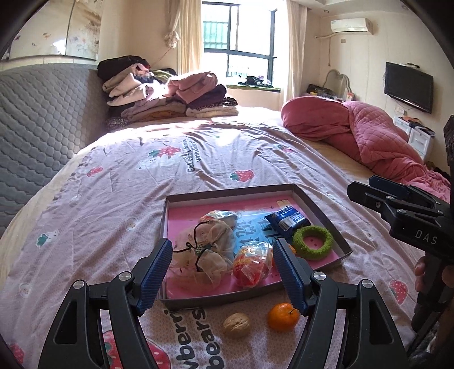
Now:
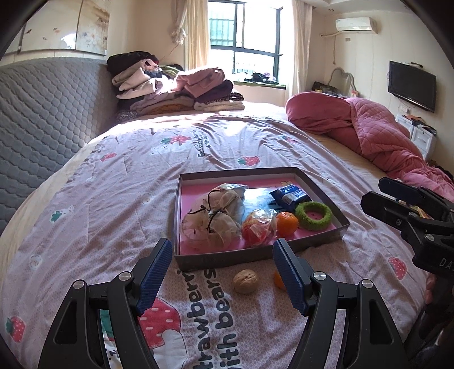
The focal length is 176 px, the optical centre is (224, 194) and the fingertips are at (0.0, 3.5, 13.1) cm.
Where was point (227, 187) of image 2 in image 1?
[217, 216]
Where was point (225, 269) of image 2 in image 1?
[215, 309]
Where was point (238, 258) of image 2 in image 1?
[229, 299]
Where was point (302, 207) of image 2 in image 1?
[300, 234]
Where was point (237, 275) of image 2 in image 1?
[227, 320]
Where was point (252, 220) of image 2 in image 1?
[244, 259]
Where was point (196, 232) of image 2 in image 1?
[182, 271]
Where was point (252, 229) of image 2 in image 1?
[244, 271]
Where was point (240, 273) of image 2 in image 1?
[230, 318]
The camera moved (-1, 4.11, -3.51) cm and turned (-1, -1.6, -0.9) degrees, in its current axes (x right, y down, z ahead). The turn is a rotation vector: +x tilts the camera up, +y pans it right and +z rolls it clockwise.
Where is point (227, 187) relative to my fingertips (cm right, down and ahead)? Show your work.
In image 1: (217, 216)
Lens distortion: small
With the camera's turn undone = (217, 216) rotated by (1, 1.6, 0.9) degrees = (222, 213)
Parallax in y = 213 - 187 = 26 px
Pixels from centre = 213 - 194 = 19 px
Depth = (focal length * move down - pixels from centre * move ahead) / parallax = (176 * 4.11 - 19 * (-3.51)) / 26 = (723.36 - (-66.69)) / 26 = 790.05 / 26 = 30.4 cm
Right of the camera = (x - centre x) * depth / focal length = (227 - 224) * 30.4 / 176 = 0.5 cm
Down from the camera = (y - centre y) * depth / focal length = (187 - 194) * 30.4 / 176 = -1.2 cm
From the fingertips = (right, down, depth) - fingertips = (0.5, -1.2, 30.4) - (0.0, 3.5, 13.1) = (0.5, -4.7, 17.3) cm
Would closing now pinch that exact spot? no
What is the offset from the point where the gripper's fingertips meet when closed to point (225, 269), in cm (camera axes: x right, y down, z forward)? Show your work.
In image 1: (215, 309)
Lens distortion: too large to triangulate
Estimated depth ≈ 23.0 cm
Right of the camera ≈ 0.1 cm
Down from the camera ≈ 10.4 cm
From the fingertips = (right, down, depth) - fingertips = (0.1, 10.4, 23.0) - (0.0, 3.5, 13.1) = (0.1, 6.9, 9.9) cm
Would closing now pinch that exact spot? no
